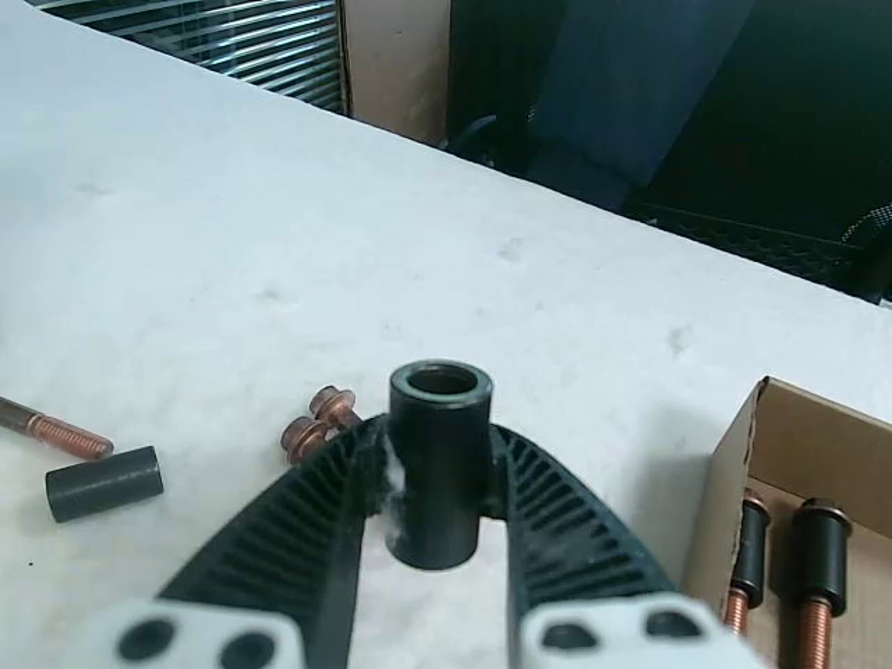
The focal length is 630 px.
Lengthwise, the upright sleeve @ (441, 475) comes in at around 0.043 metres.
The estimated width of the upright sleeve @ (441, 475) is 0.022 metres.
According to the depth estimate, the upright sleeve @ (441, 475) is 0.122 metres from the camera.
